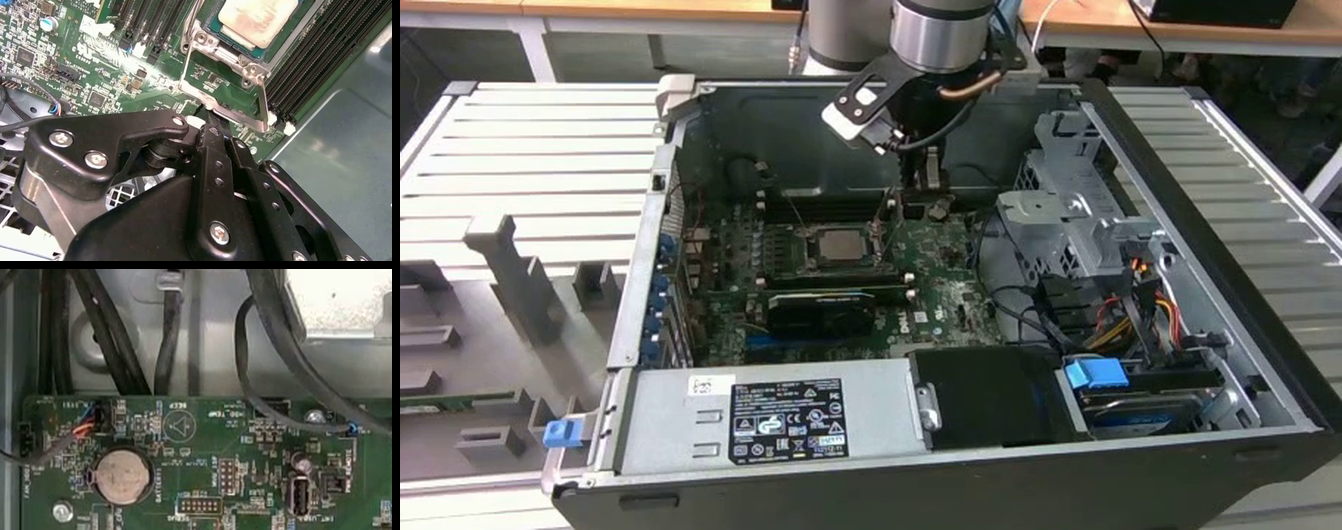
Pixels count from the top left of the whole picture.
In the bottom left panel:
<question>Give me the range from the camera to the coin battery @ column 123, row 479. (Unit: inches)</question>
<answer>about 8.0 inches</answer>
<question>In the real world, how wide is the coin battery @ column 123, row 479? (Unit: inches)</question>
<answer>about 0.9 inches</answer>
